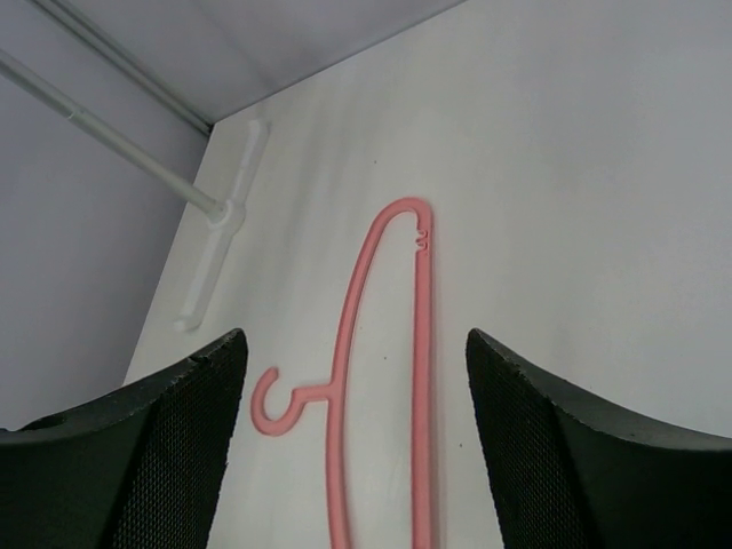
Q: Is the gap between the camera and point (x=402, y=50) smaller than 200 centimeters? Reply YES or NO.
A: YES
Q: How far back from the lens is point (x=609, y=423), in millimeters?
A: 75 millimeters
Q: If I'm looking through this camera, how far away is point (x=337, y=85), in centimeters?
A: 70.0 centimeters
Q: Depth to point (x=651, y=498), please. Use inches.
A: 2.2 inches
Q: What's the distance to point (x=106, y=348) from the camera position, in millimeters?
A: 751 millimeters
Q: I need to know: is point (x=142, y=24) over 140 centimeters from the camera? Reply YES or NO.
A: NO
